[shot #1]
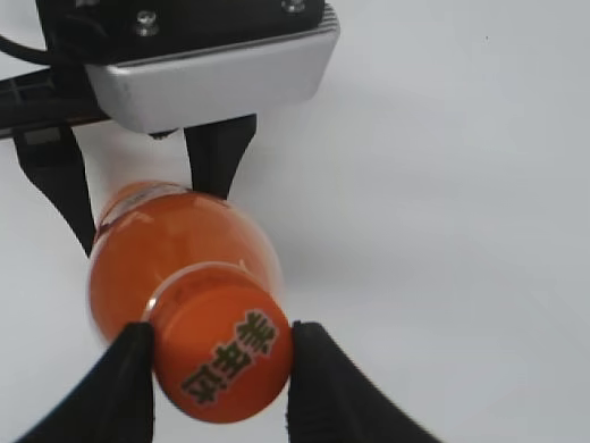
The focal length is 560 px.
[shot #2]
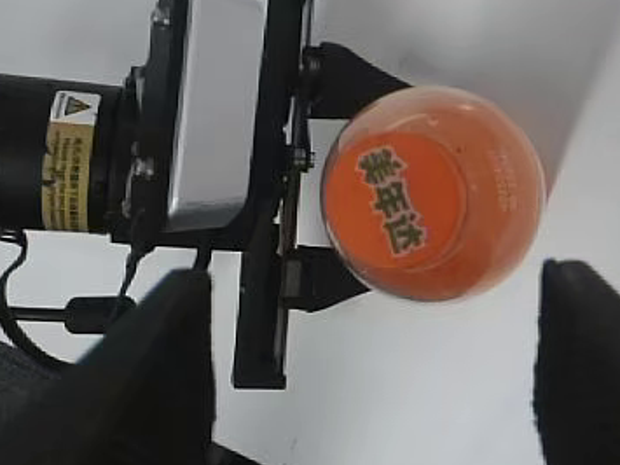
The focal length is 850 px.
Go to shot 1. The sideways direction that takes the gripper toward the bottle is left.
